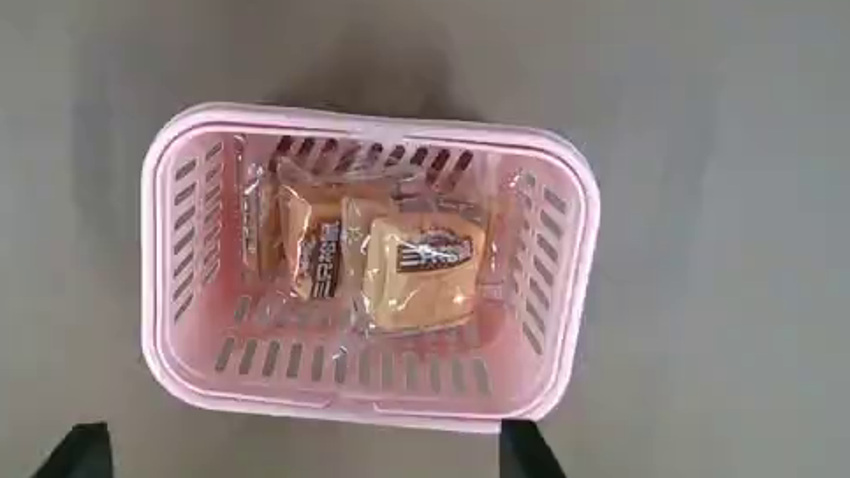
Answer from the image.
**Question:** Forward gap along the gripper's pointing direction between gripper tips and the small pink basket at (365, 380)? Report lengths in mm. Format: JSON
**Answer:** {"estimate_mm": 299}

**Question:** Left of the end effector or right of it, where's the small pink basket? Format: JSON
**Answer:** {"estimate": "right"}

